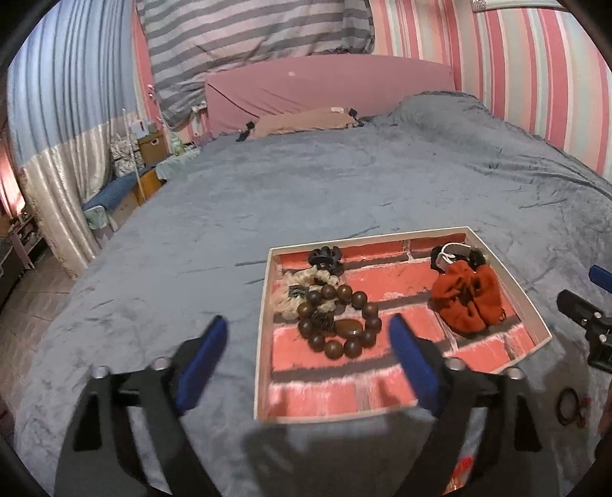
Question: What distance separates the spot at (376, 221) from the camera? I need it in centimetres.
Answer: 43 centimetres from the camera.

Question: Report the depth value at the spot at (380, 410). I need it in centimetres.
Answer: About 15 centimetres from the camera.

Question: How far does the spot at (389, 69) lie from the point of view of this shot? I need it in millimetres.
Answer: Looks like 1287 millimetres.

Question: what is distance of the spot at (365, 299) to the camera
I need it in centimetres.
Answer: Its depth is about 26 centimetres.

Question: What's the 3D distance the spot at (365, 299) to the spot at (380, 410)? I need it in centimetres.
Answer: About 14 centimetres, straight-line.

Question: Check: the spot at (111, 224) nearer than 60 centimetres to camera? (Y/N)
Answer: N

